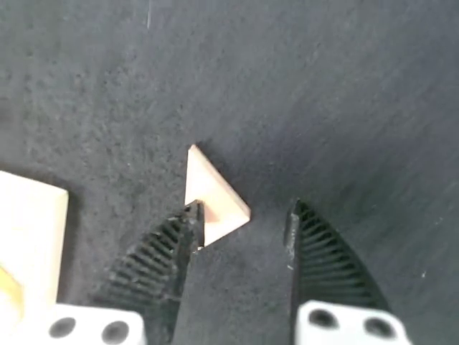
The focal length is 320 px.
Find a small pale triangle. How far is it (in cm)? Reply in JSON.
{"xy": [213, 196], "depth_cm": 12.0}
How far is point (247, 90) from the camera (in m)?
0.109
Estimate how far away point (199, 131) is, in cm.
11.5
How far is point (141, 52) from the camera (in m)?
0.105
